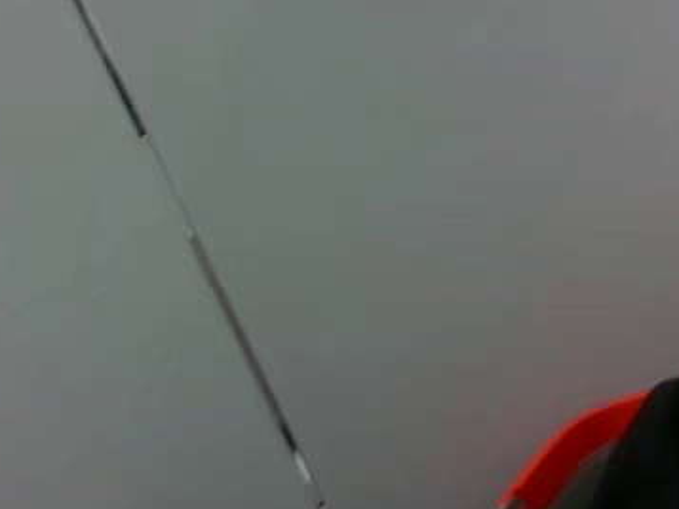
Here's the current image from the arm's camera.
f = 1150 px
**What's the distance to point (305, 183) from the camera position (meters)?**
0.820 m.

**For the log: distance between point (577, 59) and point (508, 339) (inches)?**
8.2 in.

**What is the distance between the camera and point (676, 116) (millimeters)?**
869 mm.

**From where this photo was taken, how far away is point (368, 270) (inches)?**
32.7 in.

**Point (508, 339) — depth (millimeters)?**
848 mm.

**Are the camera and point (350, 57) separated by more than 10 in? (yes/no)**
Yes.

